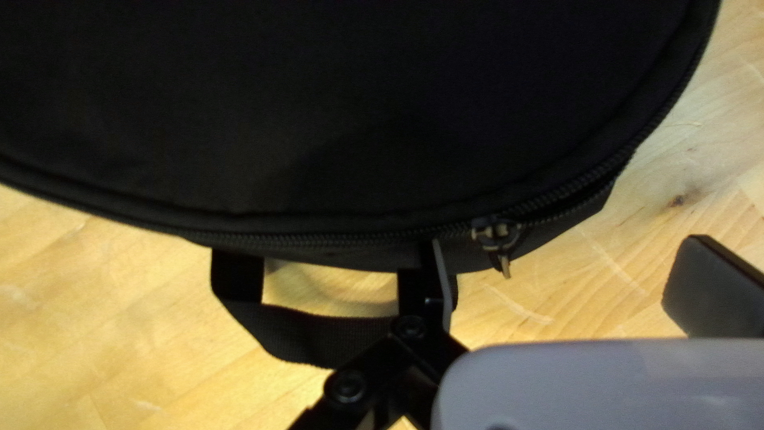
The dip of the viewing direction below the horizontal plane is 82°.
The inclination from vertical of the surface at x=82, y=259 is 90°.
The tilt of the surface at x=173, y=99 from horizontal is 1°.
